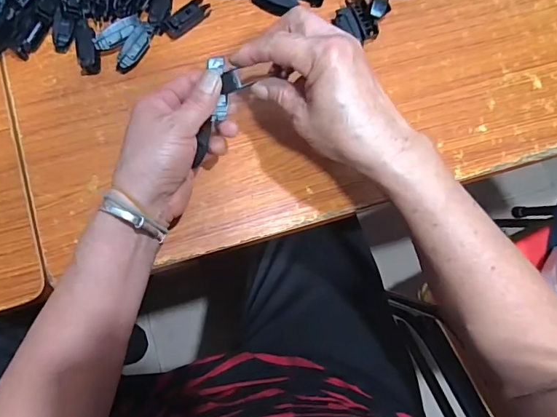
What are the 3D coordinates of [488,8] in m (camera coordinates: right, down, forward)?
(0.210, -0.202, 0.463)

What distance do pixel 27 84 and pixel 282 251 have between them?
325 millimetres

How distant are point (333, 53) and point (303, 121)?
48 millimetres

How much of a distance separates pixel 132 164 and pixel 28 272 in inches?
5.90

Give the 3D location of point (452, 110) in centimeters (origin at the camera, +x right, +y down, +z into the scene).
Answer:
(16.5, -9.3, 43.3)

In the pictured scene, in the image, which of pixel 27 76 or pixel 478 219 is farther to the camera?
pixel 27 76

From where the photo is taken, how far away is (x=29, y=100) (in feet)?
1.258

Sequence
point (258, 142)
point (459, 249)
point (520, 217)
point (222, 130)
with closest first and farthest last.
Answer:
point (459, 249) → point (222, 130) → point (258, 142) → point (520, 217)

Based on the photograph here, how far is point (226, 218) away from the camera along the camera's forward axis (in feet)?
1.269

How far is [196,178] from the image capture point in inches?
15.27

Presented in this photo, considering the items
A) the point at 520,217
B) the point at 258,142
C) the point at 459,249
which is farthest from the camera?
the point at 520,217

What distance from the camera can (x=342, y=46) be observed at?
0.290 m

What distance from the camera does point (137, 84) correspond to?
15.89 inches

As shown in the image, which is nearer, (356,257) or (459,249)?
(459,249)

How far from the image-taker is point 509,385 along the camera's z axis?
33.0 cm

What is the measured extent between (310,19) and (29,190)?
27.6 cm

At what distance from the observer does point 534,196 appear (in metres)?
1.067

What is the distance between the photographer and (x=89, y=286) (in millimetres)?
290

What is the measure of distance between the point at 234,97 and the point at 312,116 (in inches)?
5.15

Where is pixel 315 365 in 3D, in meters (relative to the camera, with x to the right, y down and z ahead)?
(0.037, 0.163, 0.444)

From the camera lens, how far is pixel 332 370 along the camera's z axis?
17.38 inches

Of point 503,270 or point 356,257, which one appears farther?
point 356,257

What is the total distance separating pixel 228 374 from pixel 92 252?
22.7 cm
